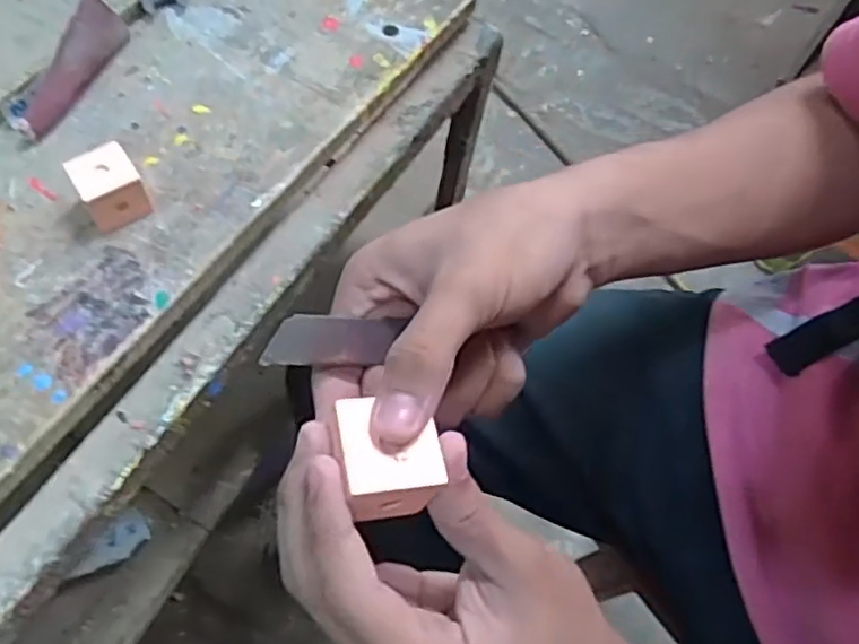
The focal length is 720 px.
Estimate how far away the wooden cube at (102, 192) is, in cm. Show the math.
Edges: (89, 150), (129, 224)
Actual size ~ 4.7 cm
Size in the image = sqrt((129 - 89)**2 + (224 - 150)**2) = 84 px
Distance = focal length * actual size / size in the image = 720 * 4.7 / 84 = 40.3 cm
